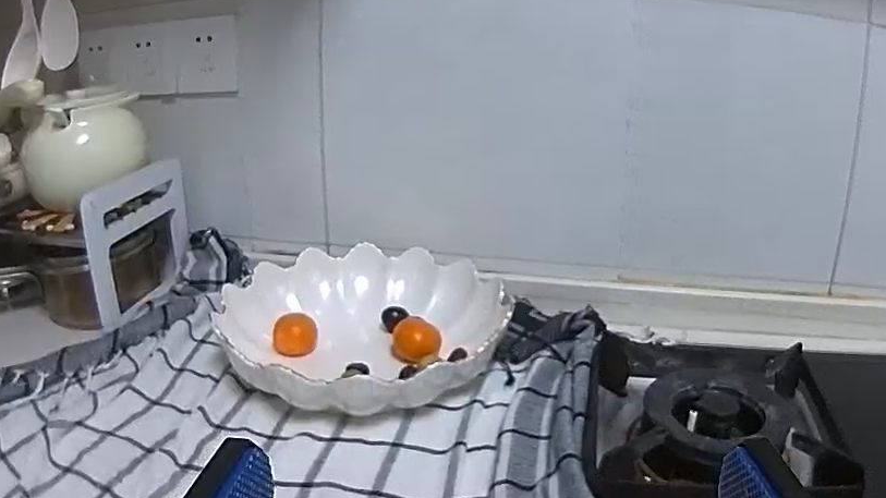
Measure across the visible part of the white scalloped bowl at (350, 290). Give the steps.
True span ≈ 27.2 cm
Edge pixels: (217, 317), (498, 341)
Span in the image = √((498 − 217)² + (341 − 317)²) = 282 px
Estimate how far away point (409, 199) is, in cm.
75.0
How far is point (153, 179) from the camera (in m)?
0.689
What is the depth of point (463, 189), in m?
0.736
